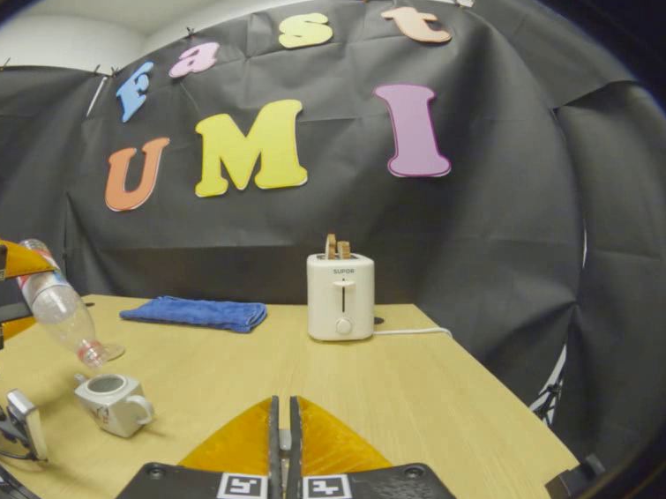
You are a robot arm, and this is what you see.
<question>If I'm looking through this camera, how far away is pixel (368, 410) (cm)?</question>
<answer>~26.1 cm</answer>
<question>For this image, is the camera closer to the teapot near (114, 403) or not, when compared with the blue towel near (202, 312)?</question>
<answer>yes</answer>
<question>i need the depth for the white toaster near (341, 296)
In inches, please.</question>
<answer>~18.8 in</answer>
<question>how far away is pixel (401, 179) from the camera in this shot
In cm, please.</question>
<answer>~64.4 cm</answer>
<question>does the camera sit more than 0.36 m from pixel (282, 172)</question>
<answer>yes</answer>
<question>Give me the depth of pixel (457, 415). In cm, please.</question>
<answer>~23.1 cm</answer>
